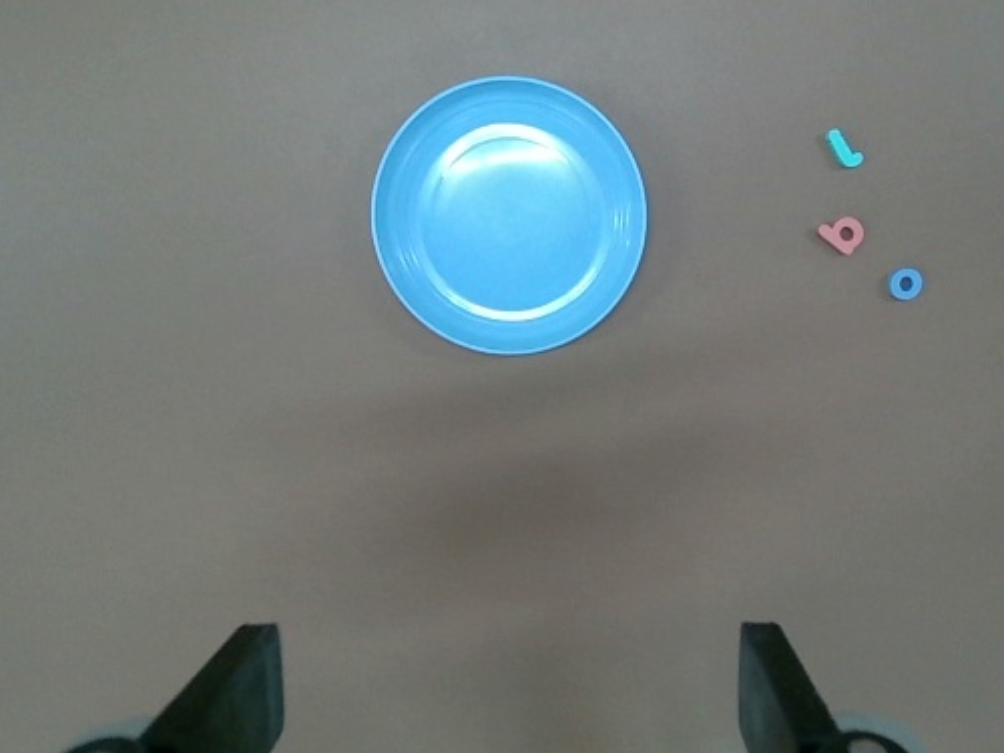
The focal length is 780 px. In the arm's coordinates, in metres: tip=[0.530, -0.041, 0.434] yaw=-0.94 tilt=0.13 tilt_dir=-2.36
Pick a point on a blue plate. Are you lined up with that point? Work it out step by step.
Blue plate: at (509, 191)
Where the gripper would land: (537, 305)
Error right in the image ≈ -0.019 m
Error up in the image ≈ 0.084 m
Image right, in the arm's axes = (cos(yaw), sin(yaw)) = (cos(-0.94), sin(-0.94)) = (0.590, -0.808)
Image up, in the arm's axes = (-sin(yaw), cos(yaw)) = (0.808, 0.590)
Move = error right × image right + error up × image up = -0.019 × (0.590, -0.808) + 0.084 × (0.808, 0.590) = (0.057, 0.065) m
New position = tip + move = (0.530, -0.041) + (0.057, 0.065) = (0.587, 0.024) m
Distance to move = √(0.057² + 0.065²) = 0.086 m
Lined up (within 0.02 m)? 0.086 ≥ 0.02, so no
